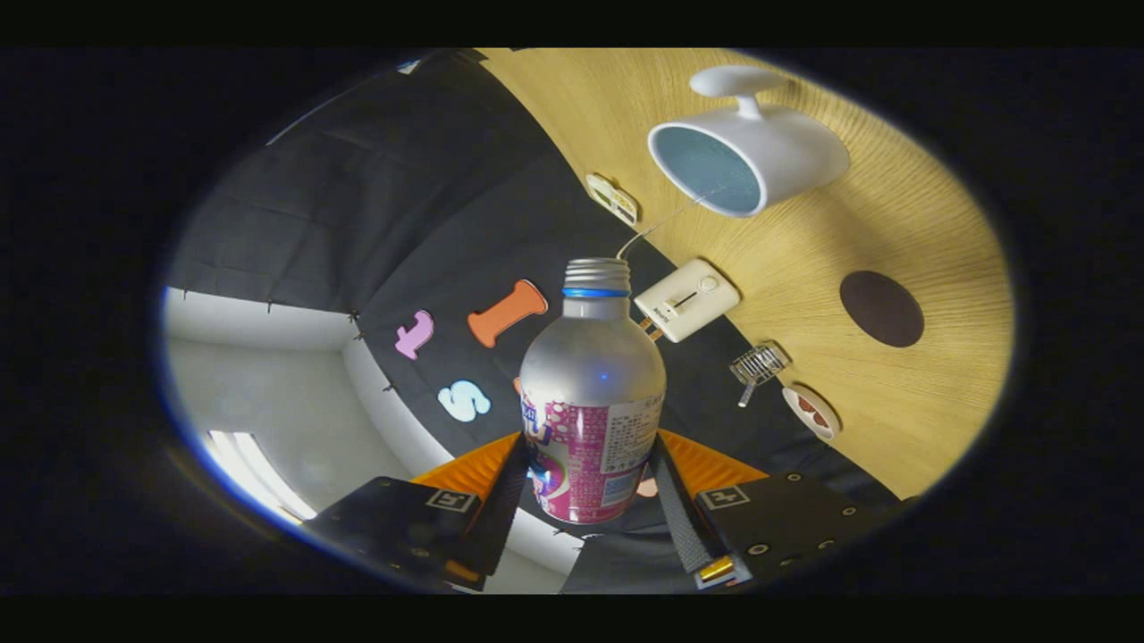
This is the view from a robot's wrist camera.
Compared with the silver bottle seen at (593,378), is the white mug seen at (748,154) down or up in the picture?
up

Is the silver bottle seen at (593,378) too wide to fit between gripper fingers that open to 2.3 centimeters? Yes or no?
yes

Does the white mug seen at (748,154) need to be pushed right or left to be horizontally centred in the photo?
left

